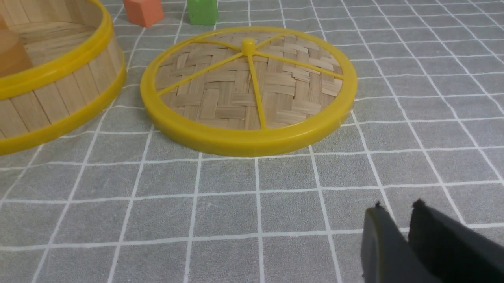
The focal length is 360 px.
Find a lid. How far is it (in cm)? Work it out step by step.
Pixel: (247, 90)
Endpoints: (140, 91), (356, 91)
Size in the image = 356 − 140 = 216 px
Actual size ≈ 21.4 cm
Distance from the camera = focal length × actual size / size in the image = 360 × 21.4 / 216 = 35.7 cm
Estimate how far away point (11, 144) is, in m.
0.318
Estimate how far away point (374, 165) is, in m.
0.301
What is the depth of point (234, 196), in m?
0.280
